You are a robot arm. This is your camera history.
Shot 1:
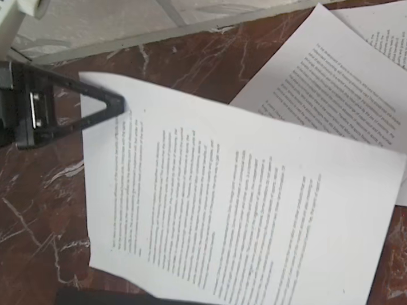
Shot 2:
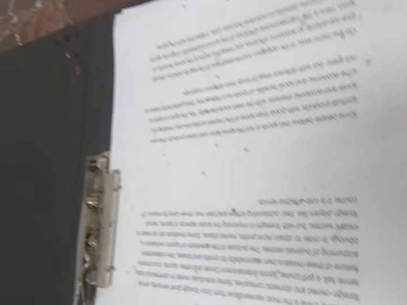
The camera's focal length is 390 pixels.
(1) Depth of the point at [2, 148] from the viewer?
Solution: Estimated at 39.5 centimeters.
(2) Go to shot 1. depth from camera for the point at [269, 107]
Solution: Maybe 43.6 centimeters.
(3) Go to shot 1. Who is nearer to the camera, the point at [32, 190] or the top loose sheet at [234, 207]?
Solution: The top loose sheet at [234, 207].
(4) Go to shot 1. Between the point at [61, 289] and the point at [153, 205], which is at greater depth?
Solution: The point at [61, 289], I'd say.
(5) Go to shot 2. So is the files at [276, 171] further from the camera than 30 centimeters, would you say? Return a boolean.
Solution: False
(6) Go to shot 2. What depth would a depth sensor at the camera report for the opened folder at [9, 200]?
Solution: 37.3 centimeters or so.
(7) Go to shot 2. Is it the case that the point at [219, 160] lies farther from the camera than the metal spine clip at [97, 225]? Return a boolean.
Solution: False
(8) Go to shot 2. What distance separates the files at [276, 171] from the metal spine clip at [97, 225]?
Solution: Just about 13.7 centimeters.
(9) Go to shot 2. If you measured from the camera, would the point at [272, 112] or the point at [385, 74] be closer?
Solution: The point at [385, 74].
